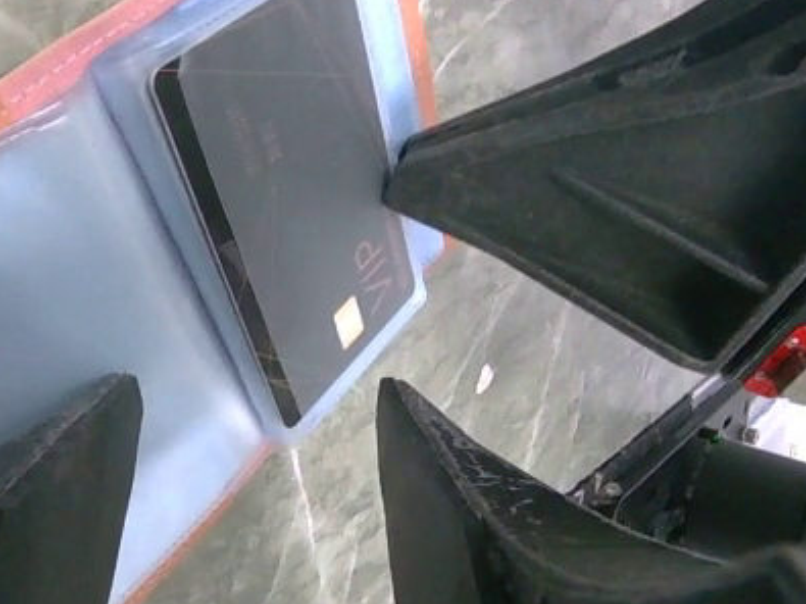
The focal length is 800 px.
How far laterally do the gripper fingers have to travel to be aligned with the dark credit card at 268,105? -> Left: 0.5 centimetres
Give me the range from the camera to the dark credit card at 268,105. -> Around 15.2 centimetres
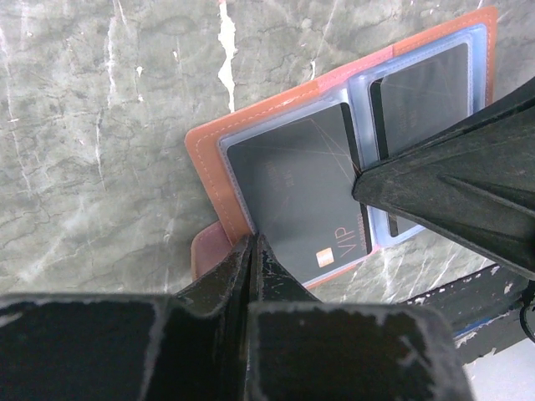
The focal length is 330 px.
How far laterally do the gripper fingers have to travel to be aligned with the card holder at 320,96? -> Right: 2.1 centimetres
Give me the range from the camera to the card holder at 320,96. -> Around 13.8 centimetres
